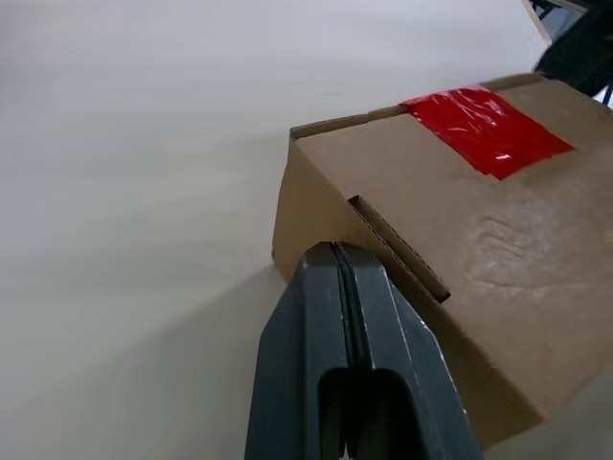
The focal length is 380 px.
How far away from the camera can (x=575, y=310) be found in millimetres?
86

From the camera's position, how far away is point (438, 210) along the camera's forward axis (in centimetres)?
9.9

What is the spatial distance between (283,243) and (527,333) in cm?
7.8

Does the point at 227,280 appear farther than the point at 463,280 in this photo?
Yes

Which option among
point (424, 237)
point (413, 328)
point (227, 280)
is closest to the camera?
point (413, 328)

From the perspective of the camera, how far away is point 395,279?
0.09m

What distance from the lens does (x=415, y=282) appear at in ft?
0.28

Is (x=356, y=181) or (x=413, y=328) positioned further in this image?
(x=356, y=181)

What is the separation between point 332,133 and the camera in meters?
0.11

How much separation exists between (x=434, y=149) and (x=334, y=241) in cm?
4.4

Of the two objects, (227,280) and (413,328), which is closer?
(413,328)

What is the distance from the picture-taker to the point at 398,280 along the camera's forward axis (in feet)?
0.29

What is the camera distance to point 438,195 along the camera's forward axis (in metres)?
0.10

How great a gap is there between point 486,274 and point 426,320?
19mm

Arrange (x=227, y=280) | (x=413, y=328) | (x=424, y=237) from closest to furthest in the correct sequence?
(x=413, y=328) → (x=424, y=237) → (x=227, y=280)

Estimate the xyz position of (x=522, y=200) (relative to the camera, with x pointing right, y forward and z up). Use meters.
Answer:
(0.063, 0.109, 0.009)

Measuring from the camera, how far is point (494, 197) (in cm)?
10.7

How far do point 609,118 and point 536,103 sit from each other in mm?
30

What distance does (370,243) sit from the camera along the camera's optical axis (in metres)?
0.09

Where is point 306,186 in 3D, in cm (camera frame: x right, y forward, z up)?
(0.0, 10.8, 1.3)

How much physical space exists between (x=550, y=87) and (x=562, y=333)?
0.403 ft

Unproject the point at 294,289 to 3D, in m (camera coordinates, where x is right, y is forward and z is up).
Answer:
(-0.002, 0.073, -0.011)
